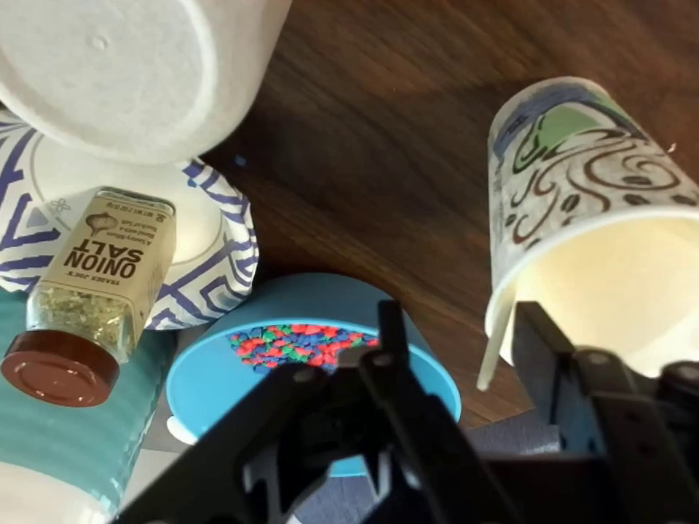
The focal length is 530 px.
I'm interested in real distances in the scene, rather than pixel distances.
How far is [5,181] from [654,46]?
0.32 metres

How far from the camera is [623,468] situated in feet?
0.27

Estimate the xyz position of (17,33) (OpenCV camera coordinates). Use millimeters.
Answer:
(-84, -58, 139)

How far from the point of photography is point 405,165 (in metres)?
0.28

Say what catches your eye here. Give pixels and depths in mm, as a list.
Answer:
- onion salt jar (102, 290): 253 mm
- white container (105, 65): 144 mm
- cup (594, 175): 166 mm

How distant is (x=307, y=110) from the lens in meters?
0.26

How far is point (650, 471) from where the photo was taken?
81 mm

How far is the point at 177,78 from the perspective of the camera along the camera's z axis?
0.14 meters

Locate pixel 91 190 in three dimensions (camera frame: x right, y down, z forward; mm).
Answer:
(-145, -40, 305)

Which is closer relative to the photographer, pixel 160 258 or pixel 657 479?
pixel 657 479

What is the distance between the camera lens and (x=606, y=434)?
0.301 feet

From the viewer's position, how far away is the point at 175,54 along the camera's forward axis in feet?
0.46

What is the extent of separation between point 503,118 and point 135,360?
260 mm

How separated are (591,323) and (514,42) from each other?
5.01 inches

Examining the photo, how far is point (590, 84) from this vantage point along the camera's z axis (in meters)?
0.24

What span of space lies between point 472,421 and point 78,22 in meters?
0.42

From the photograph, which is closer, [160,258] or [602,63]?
[602,63]
